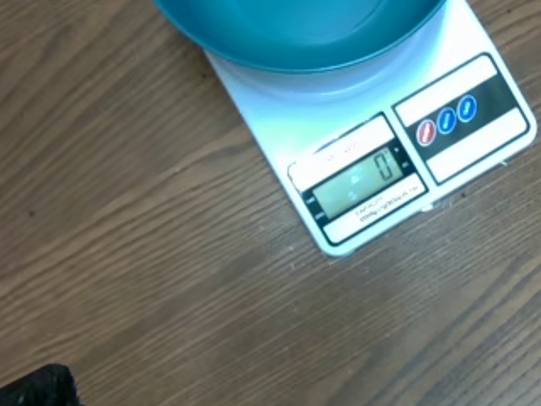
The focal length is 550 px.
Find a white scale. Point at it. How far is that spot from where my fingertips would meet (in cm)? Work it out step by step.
Where the fingertips would meet: pixel (344, 397), depth ≈ 9.5 cm
White scale: pixel (379, 132), depth ≈ 32.9 cm
Forward = object depth - fingertip depth = 32.9 - 9.5 = 23.4 cm
Right of the fingertips ≈ 1.8 cm
Down from the fingertips ≈ -7.5 cm
Total distance = sqrt(forward^2 + right^2 + down^2) = sqrt(23.4^2 + 1.8^2 + (-7.5)^2) = 24.6 cm
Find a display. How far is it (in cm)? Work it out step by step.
Location: (376, 173)
Edge pixels: (321, 204), (396, 160)
Size in the image = sqrt((396 - 321)^2 + (204 - 160)^2) = 87 px
Actual size ≈ 5.2 cm
Distance = focal length * actual size / size in the image = 550 * 5.2 / 87 = 32.9 cm
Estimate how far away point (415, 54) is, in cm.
32.9
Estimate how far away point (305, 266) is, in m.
0.34
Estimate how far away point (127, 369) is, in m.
0.34
